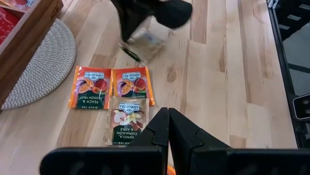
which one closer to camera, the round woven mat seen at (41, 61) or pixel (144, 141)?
I'd say pixel (144, 141).
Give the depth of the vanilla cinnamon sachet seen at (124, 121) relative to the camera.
Roughly 0.248 m from the viewpoint.
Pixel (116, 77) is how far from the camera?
Roughly 0.277 m.
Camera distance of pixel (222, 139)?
It's about 0.266 m away.
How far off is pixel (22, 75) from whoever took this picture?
Somewhere near 0.249 m.
